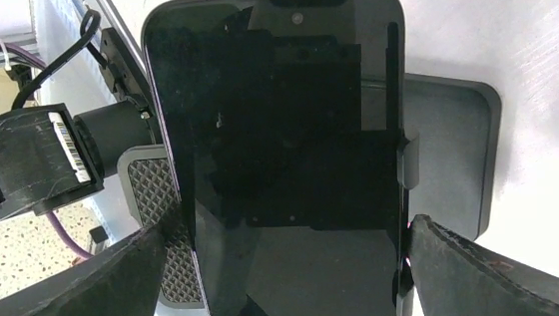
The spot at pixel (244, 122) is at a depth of 12.4 centimeters.
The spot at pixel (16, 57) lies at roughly 62.8 centimeters from the camera.
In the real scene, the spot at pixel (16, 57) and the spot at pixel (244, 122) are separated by 63.7 centimeters, point to point.
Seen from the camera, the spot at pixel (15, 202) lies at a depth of 33.1 centimeters.
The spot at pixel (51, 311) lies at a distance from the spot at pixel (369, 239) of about 9.2 centimeters.
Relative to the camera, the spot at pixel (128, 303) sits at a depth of 10.9 centimeters.
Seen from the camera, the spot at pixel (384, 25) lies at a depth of 11.4 centimeters.
